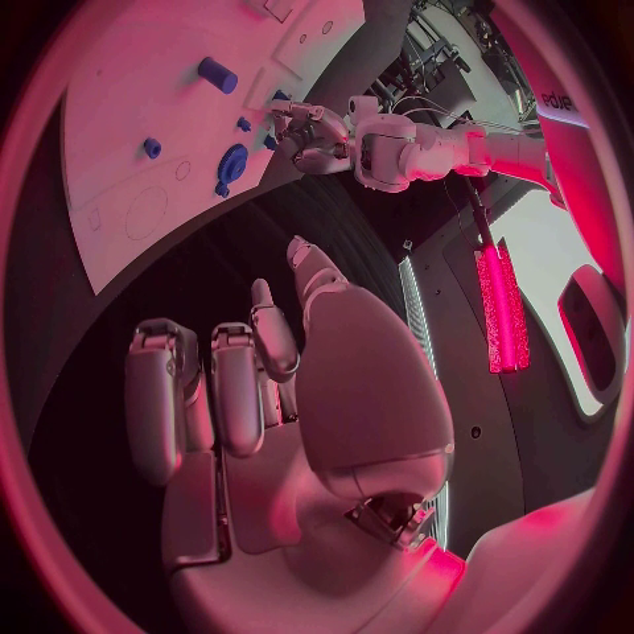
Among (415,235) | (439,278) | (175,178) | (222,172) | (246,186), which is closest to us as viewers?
(175,178)

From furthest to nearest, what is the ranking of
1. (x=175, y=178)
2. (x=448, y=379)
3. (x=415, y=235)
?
1. (x=415, y=235)
2. (x=448, y=379)
3. (x=175, y=178)

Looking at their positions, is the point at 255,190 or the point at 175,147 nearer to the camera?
the point at 175,147

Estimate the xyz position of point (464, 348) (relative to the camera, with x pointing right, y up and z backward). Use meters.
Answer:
(1.391, -0.229, -1.273)

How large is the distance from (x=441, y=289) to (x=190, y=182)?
7.797 feet

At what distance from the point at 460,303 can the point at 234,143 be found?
212.9 centimetres

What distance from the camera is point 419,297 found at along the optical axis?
6.909 ft

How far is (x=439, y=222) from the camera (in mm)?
2367

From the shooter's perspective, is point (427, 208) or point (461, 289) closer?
point (461, 289)

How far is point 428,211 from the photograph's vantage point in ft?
7.741

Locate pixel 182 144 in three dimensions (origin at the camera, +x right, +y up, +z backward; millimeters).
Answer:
(-144, 154, -132)

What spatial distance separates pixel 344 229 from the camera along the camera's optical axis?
1.638m

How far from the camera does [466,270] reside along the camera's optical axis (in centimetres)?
157.6

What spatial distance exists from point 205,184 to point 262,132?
13.0 centimetres

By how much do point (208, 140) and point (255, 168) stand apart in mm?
190

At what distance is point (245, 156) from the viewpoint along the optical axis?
0.242 meters

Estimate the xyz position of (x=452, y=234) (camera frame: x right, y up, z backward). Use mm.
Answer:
(2043, 960, -2022)

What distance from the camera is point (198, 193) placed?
0.742 feet

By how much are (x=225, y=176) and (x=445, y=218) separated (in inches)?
130.50

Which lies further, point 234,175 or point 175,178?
point 234,175

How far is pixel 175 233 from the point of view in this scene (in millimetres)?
243

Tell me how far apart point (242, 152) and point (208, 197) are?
0.087 m

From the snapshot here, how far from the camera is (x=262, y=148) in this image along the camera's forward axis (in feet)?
0.970
